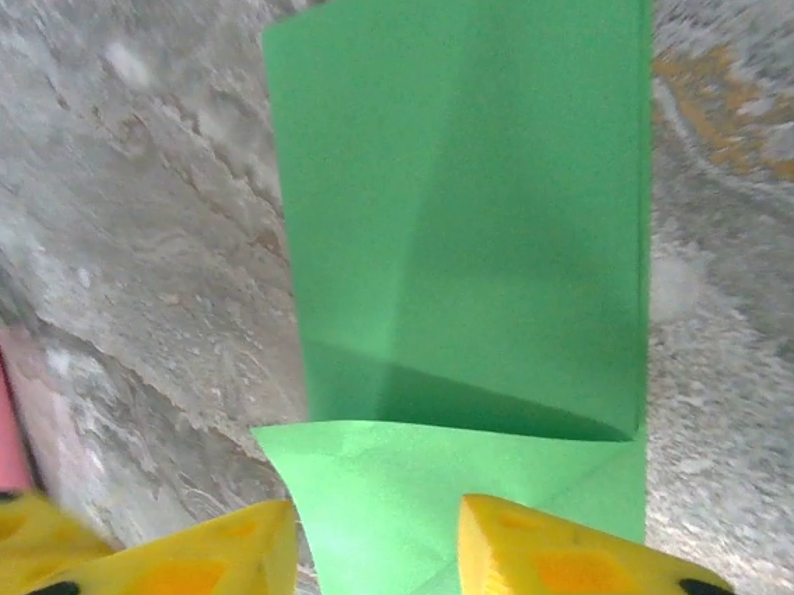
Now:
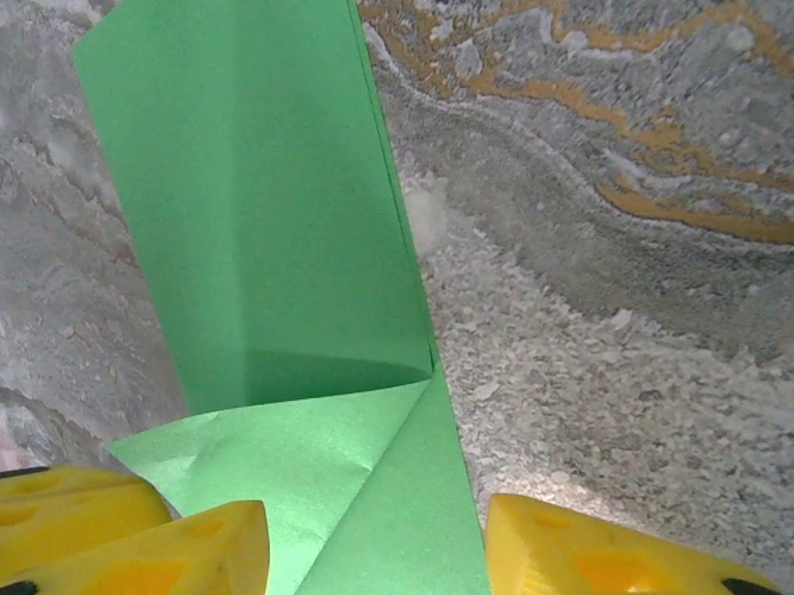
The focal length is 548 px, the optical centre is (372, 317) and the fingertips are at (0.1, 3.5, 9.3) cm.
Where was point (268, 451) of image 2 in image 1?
[420, 469]
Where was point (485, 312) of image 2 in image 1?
[720, 391]
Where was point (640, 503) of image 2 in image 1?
out of view
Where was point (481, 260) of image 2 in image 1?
[731, 341]
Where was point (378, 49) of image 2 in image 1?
[665, 108]
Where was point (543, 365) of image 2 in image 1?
[777, 457]
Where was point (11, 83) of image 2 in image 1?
[169, 44]
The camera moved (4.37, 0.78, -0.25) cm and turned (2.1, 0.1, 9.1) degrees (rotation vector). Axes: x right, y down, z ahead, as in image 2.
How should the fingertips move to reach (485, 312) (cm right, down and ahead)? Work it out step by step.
Same point in image 1: (720, 391)
Lens distortion: small
Without the rotation = (720, 391) rotated by (-2.1, -0.1, -9.1) degrees = (729, 355)
Parallax in x = 729 − 485 = 244 px
Pixels from centre = 729 − 372 = 357 px
Depth = (focal length × move right − pixels from centre × move ahead) / parallax = (548 × 4.37 − 357 × (-0.25)) / 244 = (2394.76 − (-89.25)) / 244 = 2484.01 / 244 = 10.2 cm
Right of the camera = (x − centre x) × depth / focal length = (485 − 372) × 10.2 / 548 = 2.1 cm
Down from the camera = (y − centre y) × depth / focal length = (312 − 317) × 10.2 / 548 = -0.1 cm
Offset = (right, down, depth) − fingertips = (2.1, -0.1, 10.2) − (0.1, 3.5, 9.3) = (2.0, -3.6, 0.9) cm
Between the fingers? no
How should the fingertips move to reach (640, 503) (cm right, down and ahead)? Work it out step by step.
Same point in image 1: out of view, so can't triangulate
Estimated depth ≈ 9.2 cm
Right of the camera = (x − centre x) × depth / focal length = (640 − 372) × 9.2 / 548 = 4.5 cm
Down from the camera = (y − centre y) × depth / focal length = (503 − 317) × 9.2 / 548 = 3.1 cm
Offset = (right, down, depth) − fingertips = (4.5, 3.1, 9.2) − (0.1, 3.5, 9.3) = (4.4, -0.4, -0.1) cm
Between the fingers? maybe
